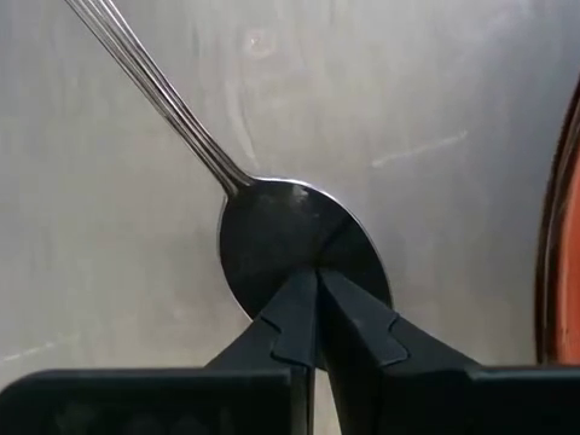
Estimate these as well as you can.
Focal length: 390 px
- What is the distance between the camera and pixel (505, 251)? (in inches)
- I'd say 4.1 inches.
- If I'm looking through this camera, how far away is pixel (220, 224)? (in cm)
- 10.8 centimeters or so.
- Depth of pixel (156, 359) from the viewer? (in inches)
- Approximately 4.4 inches.
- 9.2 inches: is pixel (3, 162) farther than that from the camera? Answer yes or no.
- no
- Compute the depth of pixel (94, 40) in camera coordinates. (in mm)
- Depth: 108 millimeters.
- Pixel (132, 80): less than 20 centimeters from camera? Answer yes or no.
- yes
